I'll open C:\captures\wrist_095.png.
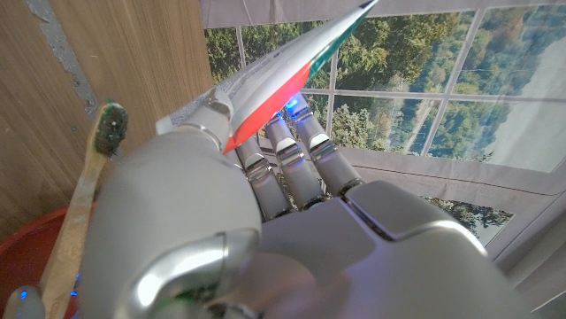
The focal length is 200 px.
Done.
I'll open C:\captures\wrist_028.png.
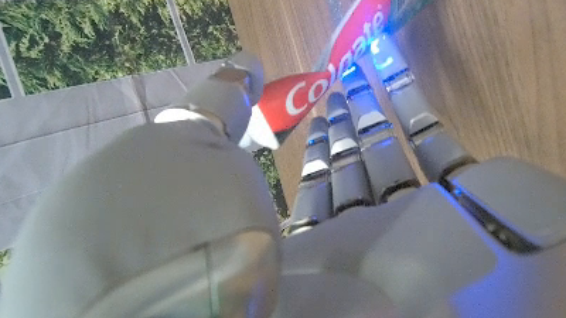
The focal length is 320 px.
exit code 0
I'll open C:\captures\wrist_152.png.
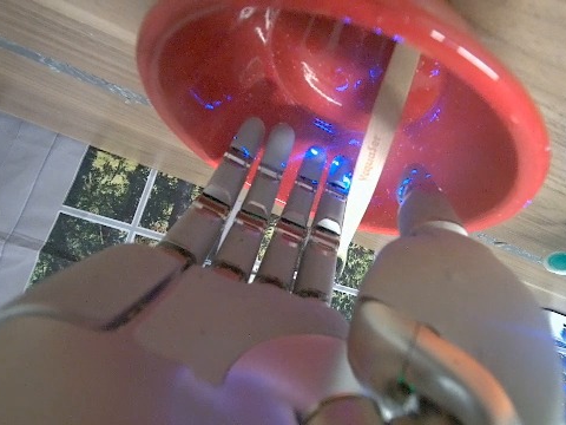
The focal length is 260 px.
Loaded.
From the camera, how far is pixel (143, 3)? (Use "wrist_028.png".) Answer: 49.7 centimeters.
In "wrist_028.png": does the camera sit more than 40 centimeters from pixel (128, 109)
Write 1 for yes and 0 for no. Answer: 1
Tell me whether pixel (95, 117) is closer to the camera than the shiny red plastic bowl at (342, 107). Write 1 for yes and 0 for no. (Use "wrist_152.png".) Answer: 0
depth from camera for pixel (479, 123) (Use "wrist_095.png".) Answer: 35.4 centimeters.
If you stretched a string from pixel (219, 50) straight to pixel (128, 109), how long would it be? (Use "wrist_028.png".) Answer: 15.9 centimeters.
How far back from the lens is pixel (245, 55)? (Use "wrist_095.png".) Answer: 42.8 centimeters.
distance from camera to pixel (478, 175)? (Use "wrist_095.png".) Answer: 40.2 centimeters.
